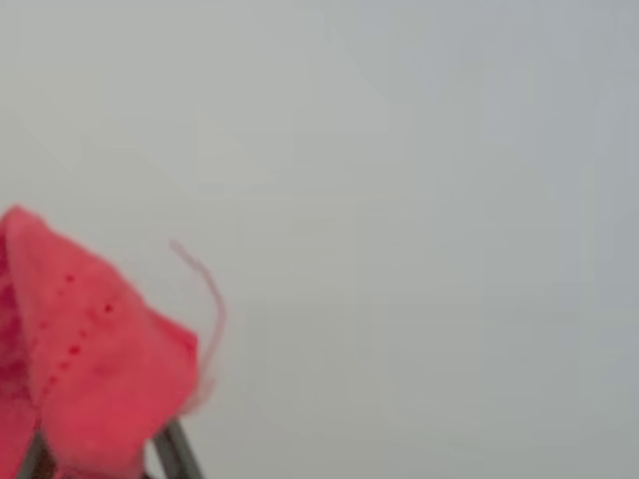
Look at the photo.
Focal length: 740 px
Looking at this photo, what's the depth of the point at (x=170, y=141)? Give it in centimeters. 34.6
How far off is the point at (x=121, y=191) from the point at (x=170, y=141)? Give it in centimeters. 3.5
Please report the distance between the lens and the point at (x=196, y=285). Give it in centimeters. 36.7
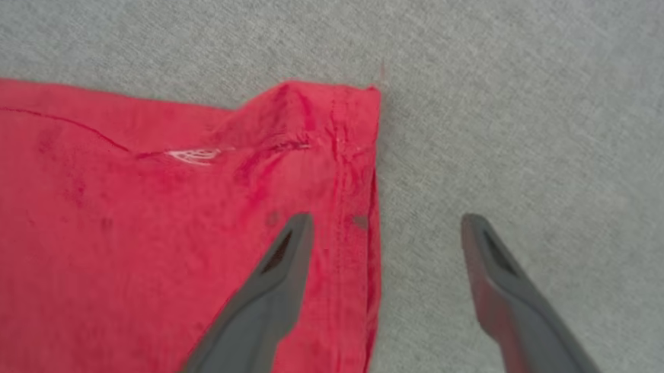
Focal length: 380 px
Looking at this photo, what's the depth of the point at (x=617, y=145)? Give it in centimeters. 16.6
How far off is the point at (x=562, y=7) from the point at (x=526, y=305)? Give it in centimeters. 15.8
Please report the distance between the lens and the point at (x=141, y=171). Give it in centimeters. 16.5
